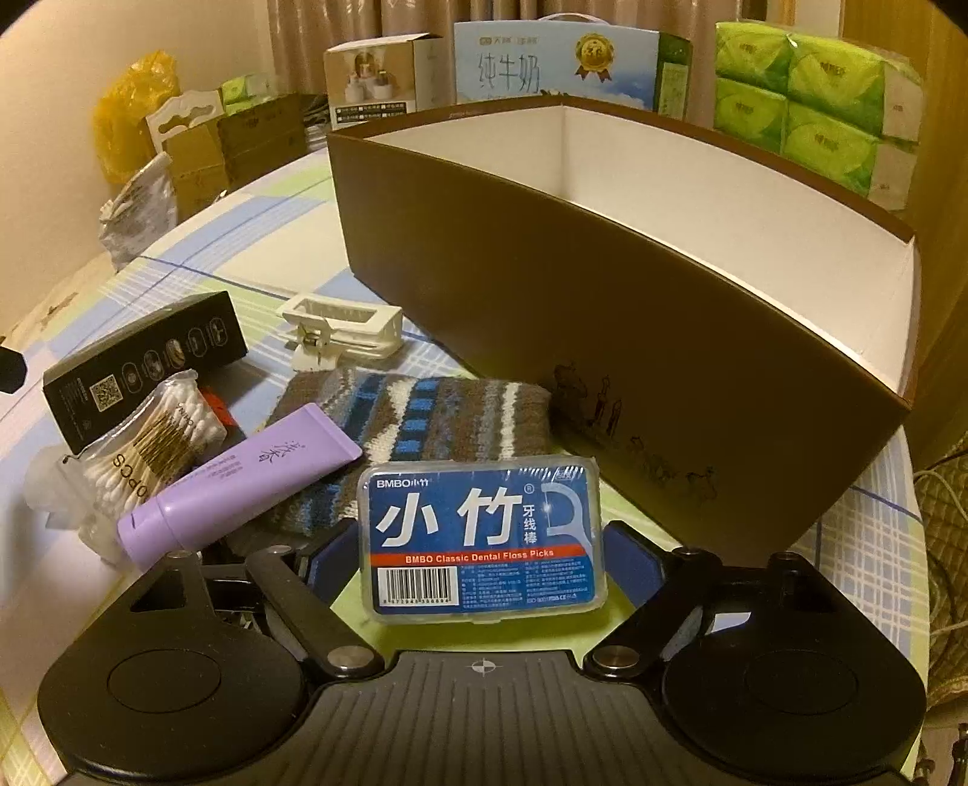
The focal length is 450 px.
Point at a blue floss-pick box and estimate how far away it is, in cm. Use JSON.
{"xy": [484, 532], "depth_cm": 14.6}
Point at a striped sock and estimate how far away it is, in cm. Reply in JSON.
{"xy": [423, 412], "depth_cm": 20.8}
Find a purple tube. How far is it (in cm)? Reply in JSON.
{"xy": [241, 477], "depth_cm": 16.3}
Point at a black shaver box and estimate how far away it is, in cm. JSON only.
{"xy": [144, 357], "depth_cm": 19.3}
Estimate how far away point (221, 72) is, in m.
1.218
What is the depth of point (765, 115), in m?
0.356
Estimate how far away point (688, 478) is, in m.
0.159
